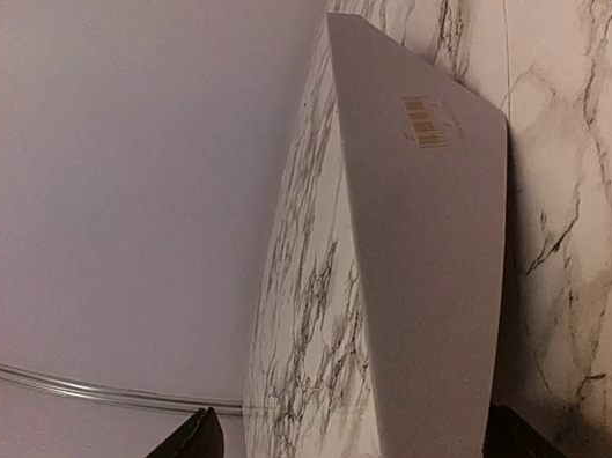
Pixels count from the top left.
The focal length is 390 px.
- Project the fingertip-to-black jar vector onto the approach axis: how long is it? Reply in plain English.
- I don't see the black jar anywhere in the frame.
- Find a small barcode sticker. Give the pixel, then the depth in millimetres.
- x=426, y=123, 126 millimeters
